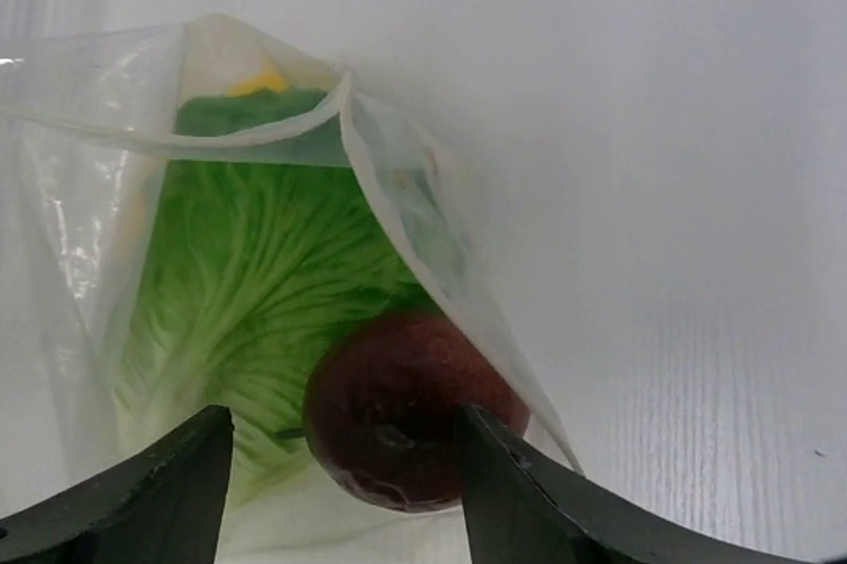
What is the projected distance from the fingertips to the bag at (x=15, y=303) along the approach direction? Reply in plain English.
Approx. 0.167 m.

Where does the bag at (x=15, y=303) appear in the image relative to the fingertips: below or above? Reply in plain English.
In the image, the bag at (x=15, y=303) is above the fingertips.

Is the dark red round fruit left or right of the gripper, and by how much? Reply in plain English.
It comes to 0.012 m right.

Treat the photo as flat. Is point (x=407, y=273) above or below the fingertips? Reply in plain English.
In the photo, point (x=407, y=273) is above the fingertips.

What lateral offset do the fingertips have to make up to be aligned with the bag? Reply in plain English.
For the bag: 0.197 m left.

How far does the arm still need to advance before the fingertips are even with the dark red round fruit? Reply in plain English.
The dark red round fruit is 0.015 m ahead.

